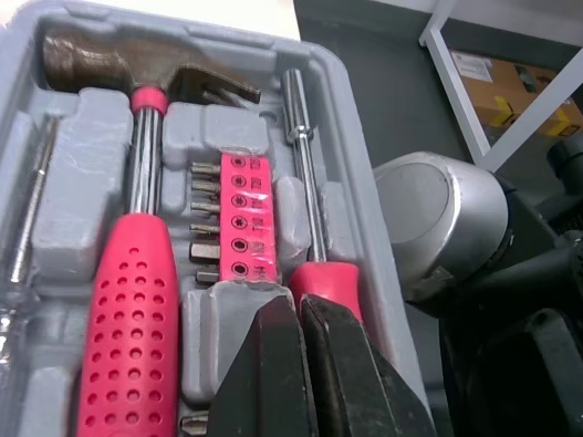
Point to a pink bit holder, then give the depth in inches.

(243, 209), 5 inches

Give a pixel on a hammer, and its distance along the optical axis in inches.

(133, 332), 4 inches

